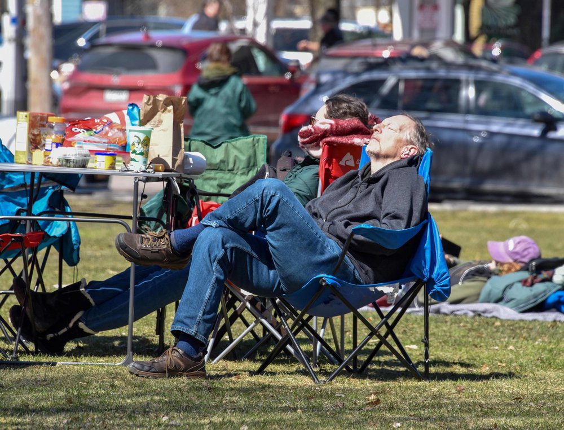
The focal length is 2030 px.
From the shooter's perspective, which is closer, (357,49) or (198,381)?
(198,381)

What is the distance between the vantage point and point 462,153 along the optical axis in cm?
2434

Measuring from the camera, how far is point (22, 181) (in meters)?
11.6

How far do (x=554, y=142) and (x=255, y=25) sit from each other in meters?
13.3

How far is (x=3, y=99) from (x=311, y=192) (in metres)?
25.1

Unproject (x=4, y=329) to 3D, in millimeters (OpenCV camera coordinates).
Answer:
(-1461, 605, 10680)

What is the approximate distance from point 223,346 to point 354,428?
12.3 feet

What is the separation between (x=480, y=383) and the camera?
31.5 ft

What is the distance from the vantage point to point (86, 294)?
33.1 ft

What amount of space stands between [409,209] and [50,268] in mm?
7107

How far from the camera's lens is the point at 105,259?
55.9 ft

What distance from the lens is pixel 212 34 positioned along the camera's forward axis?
32.1 m

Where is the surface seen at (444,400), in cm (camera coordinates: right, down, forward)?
(70, 80, 867)

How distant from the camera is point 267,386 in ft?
29.9

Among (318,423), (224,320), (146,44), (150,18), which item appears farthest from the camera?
(150,18)

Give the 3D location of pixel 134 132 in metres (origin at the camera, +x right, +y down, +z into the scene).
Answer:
(-0.71, -0.39, 9.70)

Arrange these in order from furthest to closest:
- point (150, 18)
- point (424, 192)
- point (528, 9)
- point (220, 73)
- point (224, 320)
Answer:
point (528, 9) → point (150, 18) → point (220, 73) → point (224, 320) → point (424, 192)

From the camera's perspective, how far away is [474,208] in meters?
25.7

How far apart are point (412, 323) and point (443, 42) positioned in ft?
71.9

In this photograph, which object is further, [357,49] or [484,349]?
[357,49]

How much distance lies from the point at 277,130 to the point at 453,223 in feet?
23.4

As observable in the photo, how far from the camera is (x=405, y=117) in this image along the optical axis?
9.93 meters

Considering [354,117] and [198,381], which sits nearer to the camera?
[198,381]
